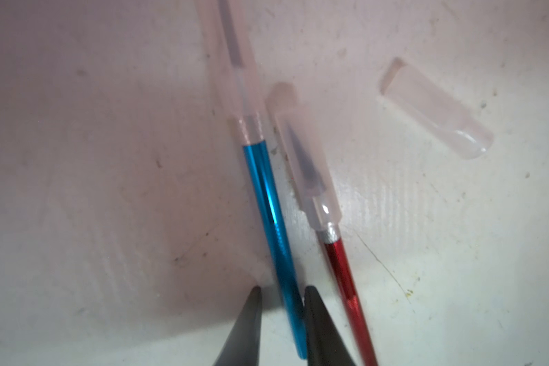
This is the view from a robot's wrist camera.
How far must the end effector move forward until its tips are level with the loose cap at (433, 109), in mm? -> 25 mm
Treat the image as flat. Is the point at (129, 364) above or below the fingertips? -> below
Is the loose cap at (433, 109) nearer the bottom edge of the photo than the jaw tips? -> no
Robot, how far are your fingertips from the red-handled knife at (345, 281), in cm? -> 2.7 cm
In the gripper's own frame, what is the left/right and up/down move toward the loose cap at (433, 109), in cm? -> right 5.6 cm and up 6.8 cm
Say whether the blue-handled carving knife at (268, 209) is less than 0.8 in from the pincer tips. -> no
